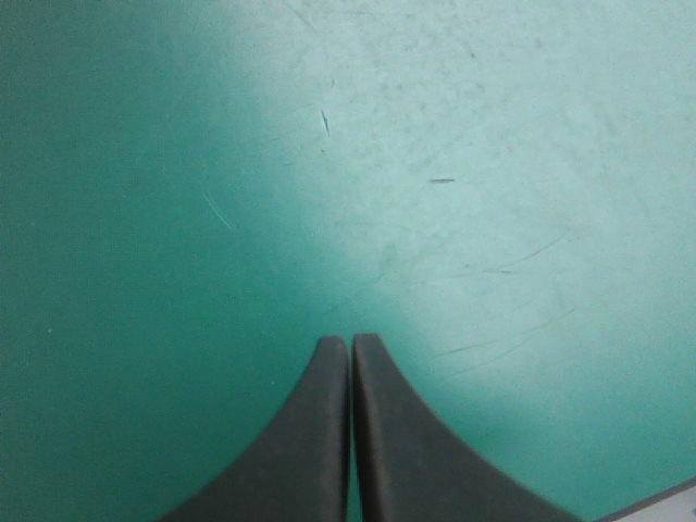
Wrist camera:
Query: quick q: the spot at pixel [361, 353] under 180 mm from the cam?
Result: yes
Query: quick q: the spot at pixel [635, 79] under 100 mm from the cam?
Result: no
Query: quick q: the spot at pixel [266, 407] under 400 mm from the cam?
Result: yes
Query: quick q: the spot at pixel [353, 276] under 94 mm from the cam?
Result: no
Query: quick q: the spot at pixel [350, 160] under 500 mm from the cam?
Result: yes
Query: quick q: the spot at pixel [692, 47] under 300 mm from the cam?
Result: yes
